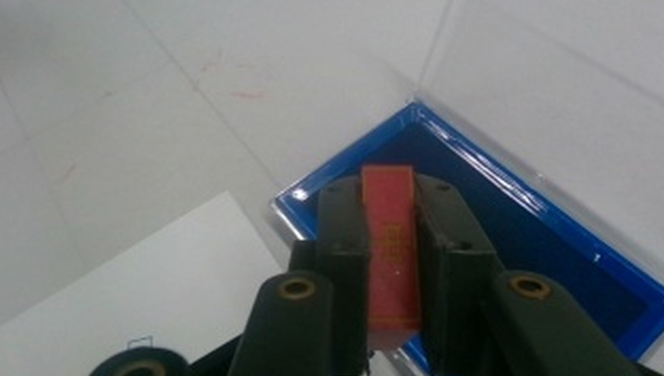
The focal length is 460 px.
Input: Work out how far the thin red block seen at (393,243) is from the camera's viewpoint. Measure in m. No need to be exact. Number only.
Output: 0.09
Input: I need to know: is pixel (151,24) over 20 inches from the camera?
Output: no
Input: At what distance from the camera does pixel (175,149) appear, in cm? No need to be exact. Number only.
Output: 24
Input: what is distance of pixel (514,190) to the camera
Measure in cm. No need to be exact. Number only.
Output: 18
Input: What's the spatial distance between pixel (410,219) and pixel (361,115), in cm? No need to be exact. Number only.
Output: 15
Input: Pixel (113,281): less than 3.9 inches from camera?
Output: no
